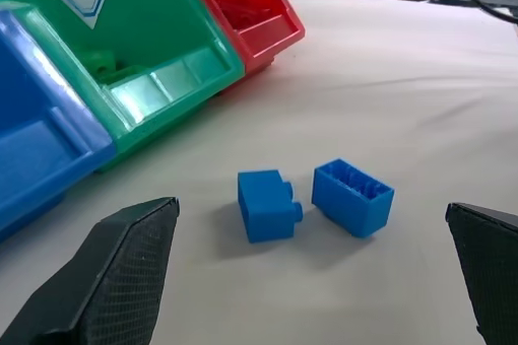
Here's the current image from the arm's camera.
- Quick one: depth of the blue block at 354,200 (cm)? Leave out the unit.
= 16.5
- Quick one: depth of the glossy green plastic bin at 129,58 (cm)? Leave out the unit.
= 28.6
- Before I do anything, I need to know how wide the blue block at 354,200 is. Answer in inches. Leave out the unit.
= 1.0
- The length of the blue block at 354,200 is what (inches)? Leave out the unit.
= 1.4
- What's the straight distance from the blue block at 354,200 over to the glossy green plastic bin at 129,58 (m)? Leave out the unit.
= 0.210
